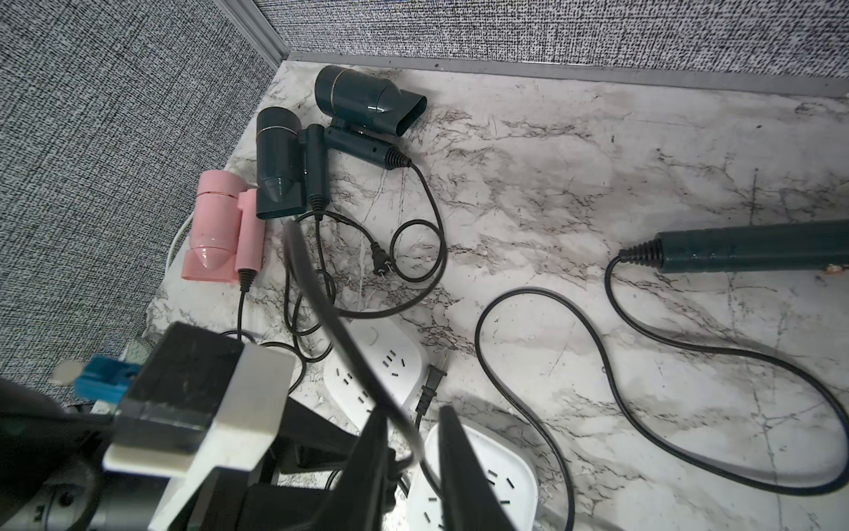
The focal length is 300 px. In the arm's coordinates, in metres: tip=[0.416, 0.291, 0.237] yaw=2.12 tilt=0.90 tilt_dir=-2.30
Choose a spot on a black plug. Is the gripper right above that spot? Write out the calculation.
Black plug: pixel (381, 259)
Spot straight below the gripper: (494, 401)
Gap right in the image ≈ -0.117 m
Gap up in the image ≈ 0.146 m
Image right, in the arm's axes = (cos(yaw), sin(yaw)) = (cos(2.12), sin(2.12)) = (-0.522, 0.853)
Image up, in the arm's axes = (-sin(yaw), cos(yaw)) = (-0.853, -0.522)
Move = gap right · image right + gap up · image up = -0.117 · (-0.522, 0.853) + 0.146 · (-0.853, -0.522) = (-0.063, -0.176) m
Goal = tip + move = (0.416, 0.291) + (-0.063, -0.176) = (0.353, 0.115) m
Distance to move = √((-0.063)² + (-0.176)²) = 0.187 m
Lined up (within 0.02 m)? 0.187 ≥ 0.02, so no
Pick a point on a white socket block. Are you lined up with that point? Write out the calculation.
White socket block: pixel (505, 463)
Spot straight below the gripper: (494, 401)
Gap right in the image ≈ 0.008 m
Gap up in the image ≈ -0.042 m
Image right, in the arm's axes = (cos(yaw), sin(yaw)) = (cos(2.12), sin(2.12)) = (-0.522, 0.853)
Image up, in the arm's axes = (-sin(yaw), cos(yaw)) = (-0.853, -0.522)
Move = gap right · image right + gap up · image up = 0.008 · (-0.522, 0.853) + (-0.042) · (-0.853, -0.522) = (0.032, 0.029) m
Goal = tip + move = (0.416, 0.291) + (0.032, 0.029) = (0.448, 0.320) m
Distance to move = √(0.032² + 0.029²) = 0.043 m
Lined up (within 0.02 m)? 0.043 ≥ 0.02, so no
